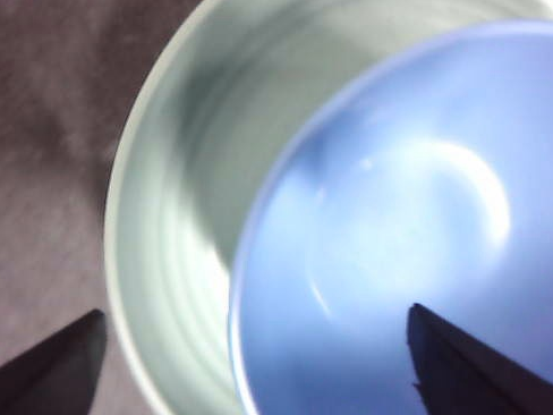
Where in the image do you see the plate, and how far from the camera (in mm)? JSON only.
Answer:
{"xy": [188, 152], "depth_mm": 157}

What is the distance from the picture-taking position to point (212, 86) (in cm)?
15.8

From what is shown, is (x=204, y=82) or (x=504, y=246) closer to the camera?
(x=204, y=82)

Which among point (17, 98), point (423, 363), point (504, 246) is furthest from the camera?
point (504, 246)

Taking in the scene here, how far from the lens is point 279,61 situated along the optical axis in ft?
0.540

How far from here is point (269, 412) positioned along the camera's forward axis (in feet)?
0.438

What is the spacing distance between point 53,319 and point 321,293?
9.0 centimetres

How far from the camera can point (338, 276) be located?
0.178 m

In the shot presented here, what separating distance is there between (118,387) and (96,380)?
7.0 centimetres

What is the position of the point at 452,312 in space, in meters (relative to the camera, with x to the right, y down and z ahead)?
(0.063, 0.037, 0.187)

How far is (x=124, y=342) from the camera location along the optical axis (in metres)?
0.152

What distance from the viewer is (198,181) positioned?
163 mm

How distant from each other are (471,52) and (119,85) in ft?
0.334

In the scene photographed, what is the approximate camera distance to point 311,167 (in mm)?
161

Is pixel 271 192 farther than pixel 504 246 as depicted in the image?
No

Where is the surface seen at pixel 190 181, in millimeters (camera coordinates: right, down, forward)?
(-27, -8, 161)

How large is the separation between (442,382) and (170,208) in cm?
9.3

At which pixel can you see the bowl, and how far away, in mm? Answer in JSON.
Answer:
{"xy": [420, 233], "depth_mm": 182}

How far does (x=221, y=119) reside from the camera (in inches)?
6.34
